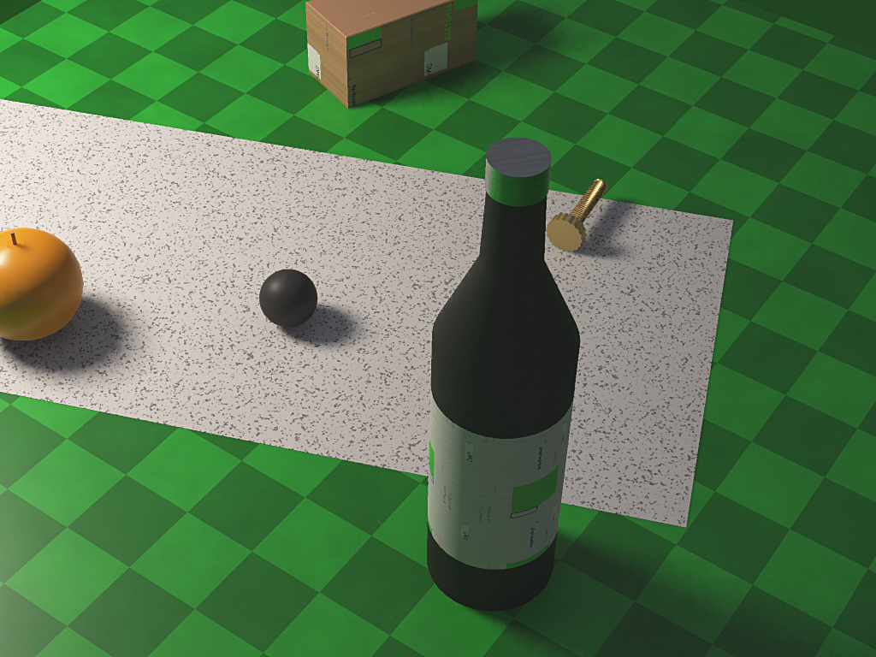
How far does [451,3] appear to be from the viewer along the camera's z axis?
47.72 inches

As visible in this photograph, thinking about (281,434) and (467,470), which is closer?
(467,470)

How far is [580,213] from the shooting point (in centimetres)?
109.5

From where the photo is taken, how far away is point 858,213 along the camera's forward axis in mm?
1133

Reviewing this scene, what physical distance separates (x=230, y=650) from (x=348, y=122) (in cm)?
50.3

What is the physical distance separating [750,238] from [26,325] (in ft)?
1.716

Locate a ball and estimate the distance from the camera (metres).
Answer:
(288,298), 1.003 metres

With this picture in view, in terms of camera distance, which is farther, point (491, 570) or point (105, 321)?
point (105, 321)

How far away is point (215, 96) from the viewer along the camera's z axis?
1.225 m

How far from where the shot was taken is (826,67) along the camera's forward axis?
4.176 ft

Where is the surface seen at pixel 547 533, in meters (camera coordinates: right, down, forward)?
(0.061, 0.115, 0.836)

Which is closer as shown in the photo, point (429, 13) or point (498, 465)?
point (498, 465)

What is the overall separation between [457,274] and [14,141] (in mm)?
378

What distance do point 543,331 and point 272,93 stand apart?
56.8 cm

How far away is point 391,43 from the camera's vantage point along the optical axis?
1.199 meters

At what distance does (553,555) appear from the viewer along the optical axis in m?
0.873

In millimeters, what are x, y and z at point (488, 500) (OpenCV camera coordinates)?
(27, 92, 796)

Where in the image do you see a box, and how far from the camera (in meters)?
[387,44], 1.197 meters

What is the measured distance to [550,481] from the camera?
0.801 m
